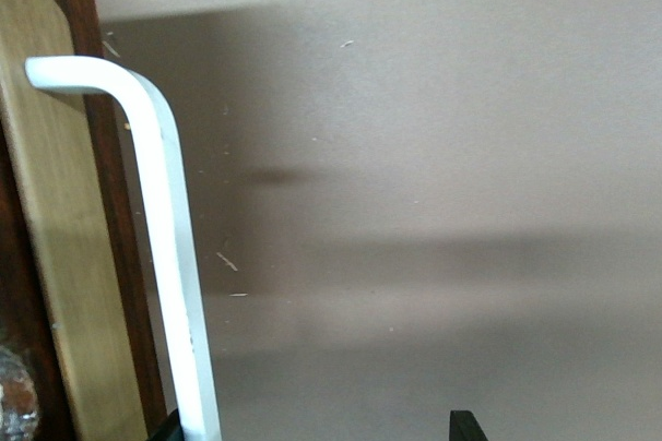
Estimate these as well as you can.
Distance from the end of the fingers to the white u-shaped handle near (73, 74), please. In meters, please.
roughly 0.140 meters
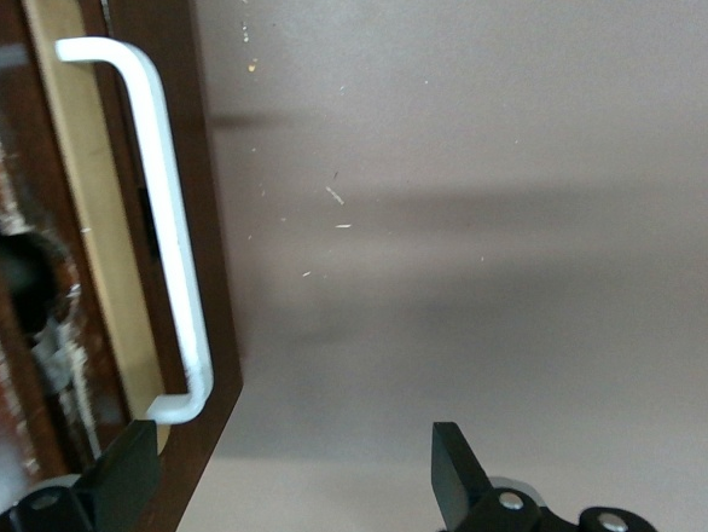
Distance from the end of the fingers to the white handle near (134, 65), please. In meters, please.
roughly 0.144 meters
